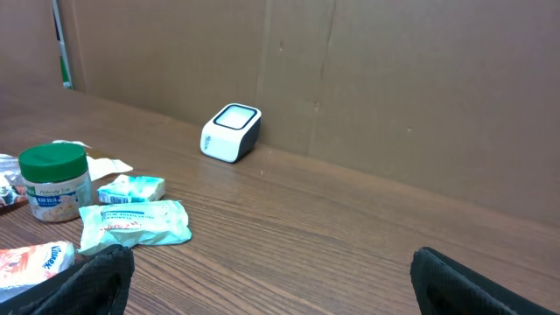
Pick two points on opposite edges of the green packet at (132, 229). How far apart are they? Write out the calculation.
True size ≈ 5.1 cm
Opposite edges: (129, 204), (135, 244)
Size in pixels = √((135 - 129)² + (244 - 204)²) = 40 px
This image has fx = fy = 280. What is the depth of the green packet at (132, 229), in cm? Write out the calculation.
Distance = focal length × true size / size in pixels = 280 × 5.1 / 40 = 35.7 cm
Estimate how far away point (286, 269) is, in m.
0.337
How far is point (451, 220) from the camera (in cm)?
48.0
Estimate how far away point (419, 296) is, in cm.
9.2
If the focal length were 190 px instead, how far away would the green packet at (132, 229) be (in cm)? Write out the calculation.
Distance = focal length × true size / size in pixels = 190 × 5.1 / 40 = 24.2 cm
